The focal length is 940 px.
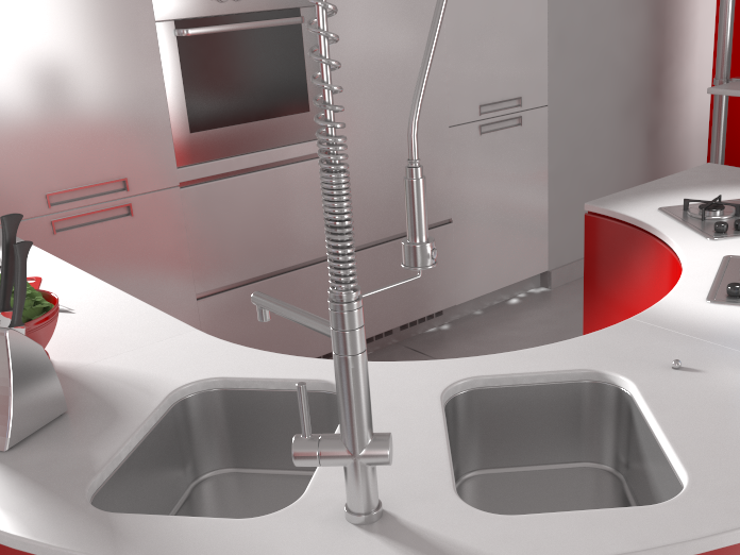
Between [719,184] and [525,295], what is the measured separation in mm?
1793

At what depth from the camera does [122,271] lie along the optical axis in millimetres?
3063

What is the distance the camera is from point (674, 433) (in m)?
1.34

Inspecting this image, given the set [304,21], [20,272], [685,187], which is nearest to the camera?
[20,272]

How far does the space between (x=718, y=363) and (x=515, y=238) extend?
105 inches

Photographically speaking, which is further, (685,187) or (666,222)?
(685,187)

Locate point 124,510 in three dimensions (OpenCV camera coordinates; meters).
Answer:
(-0.37, 0.35, 1.43)

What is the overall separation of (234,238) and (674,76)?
8.51 feet

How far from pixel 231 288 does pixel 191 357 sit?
162 cm

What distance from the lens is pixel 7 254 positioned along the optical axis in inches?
58.1

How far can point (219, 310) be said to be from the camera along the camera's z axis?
3320mm

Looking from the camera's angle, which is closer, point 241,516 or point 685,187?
point 241,516

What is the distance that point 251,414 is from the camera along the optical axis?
166 cm

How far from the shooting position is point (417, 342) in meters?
3.94

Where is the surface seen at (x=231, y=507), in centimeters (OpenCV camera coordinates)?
(-23, 39, 159)

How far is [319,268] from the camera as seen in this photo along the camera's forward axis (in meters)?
3.55

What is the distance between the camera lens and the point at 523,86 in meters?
4.03

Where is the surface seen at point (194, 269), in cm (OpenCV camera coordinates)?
(-59, -3, 322)

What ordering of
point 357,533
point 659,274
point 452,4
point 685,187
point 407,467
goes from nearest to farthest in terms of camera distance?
1. point 357,533
2. point 407,467
3. point 659,274
4. point 685,187
5. point 452,4

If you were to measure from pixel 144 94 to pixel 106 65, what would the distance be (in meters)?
0.14

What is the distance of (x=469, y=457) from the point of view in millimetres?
1609

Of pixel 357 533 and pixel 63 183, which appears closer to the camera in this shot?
pixel 357 533

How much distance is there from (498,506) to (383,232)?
226 cm
